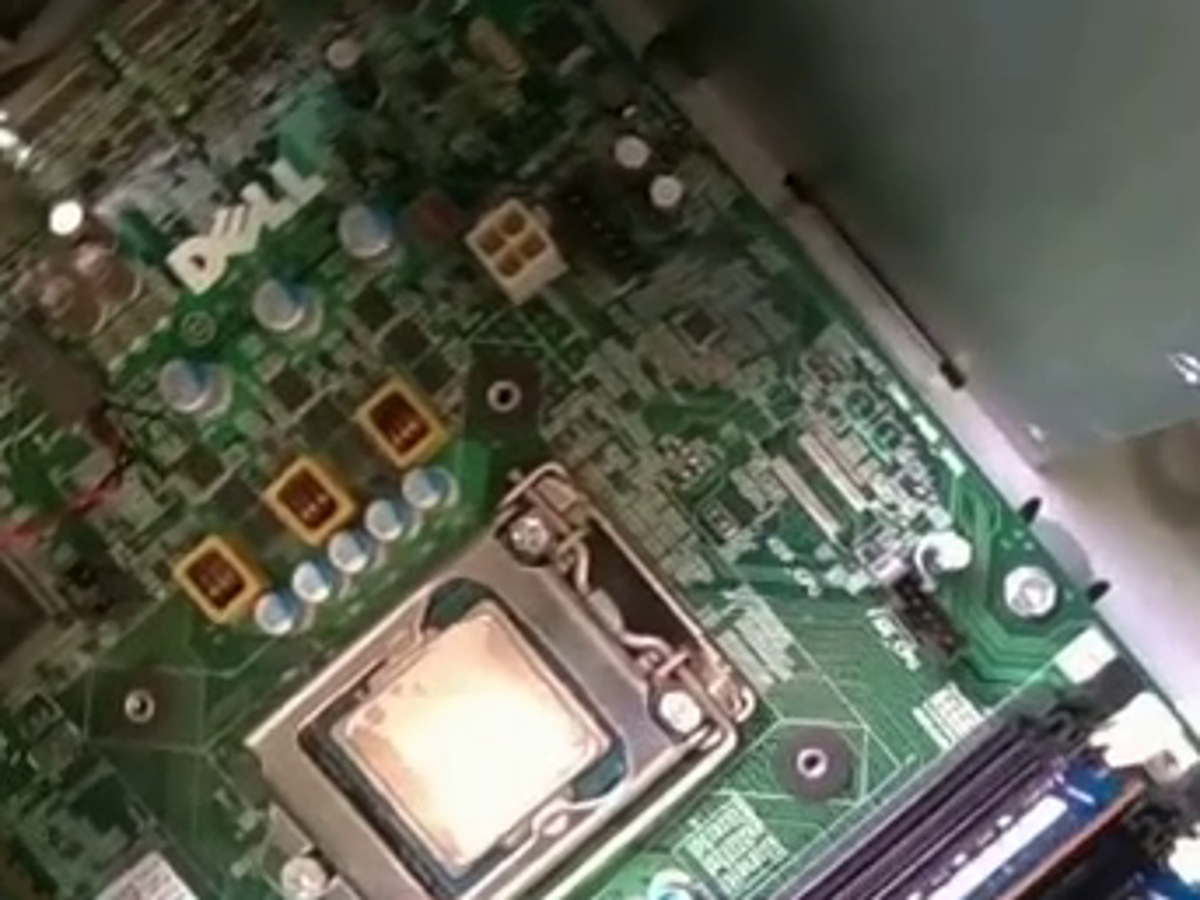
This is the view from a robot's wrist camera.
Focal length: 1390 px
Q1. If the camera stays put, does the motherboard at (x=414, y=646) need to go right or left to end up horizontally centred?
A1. right

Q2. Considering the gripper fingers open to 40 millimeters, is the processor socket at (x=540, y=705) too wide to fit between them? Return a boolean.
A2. true

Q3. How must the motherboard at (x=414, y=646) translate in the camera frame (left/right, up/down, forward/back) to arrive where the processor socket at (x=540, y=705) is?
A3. right: 19 millimeters, down: 9 millimeters and forward: 0 millimeters

